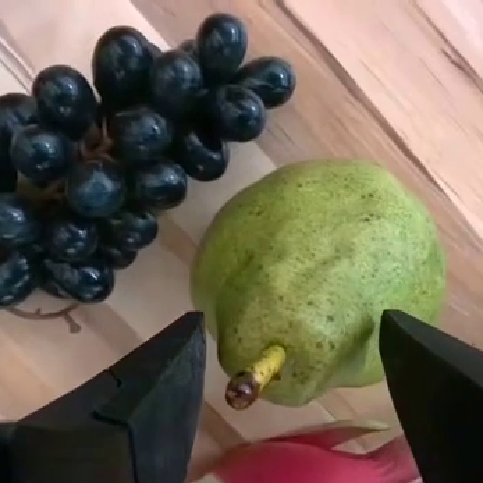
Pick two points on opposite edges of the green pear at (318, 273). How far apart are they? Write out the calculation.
Real size ≈ 6.4 cm
Edge pixels: (276, 171), (366, 385)
Size in pixels = √((366 − 276)² + (385 − 171)²) = 232 px
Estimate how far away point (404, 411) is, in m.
0.092
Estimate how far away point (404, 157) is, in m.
0.176
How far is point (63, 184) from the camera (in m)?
0.140
